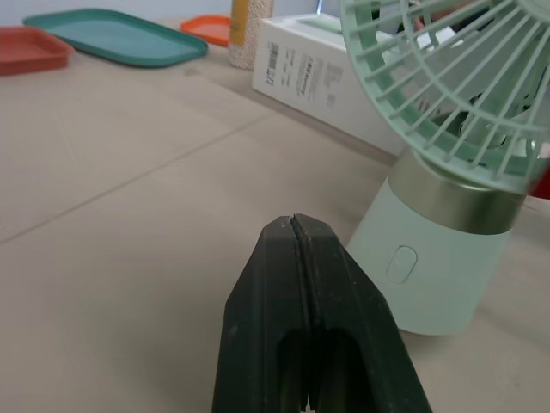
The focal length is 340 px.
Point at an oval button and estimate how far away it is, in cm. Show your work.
Pixel: (401, 264)
Edge pixels: (393, 282), (410, 247)
Apparent size = sqrt((410 - 393)**2 + (282 - 247)**2) = 39 px
Actual size ~ 2.1 cm
Depth = focal length * actual size / apparent size = 340 * 2.1 / 39 = 18.3 cm
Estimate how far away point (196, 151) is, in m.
0.309
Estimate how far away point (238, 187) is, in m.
0.278
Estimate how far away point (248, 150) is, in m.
0.329
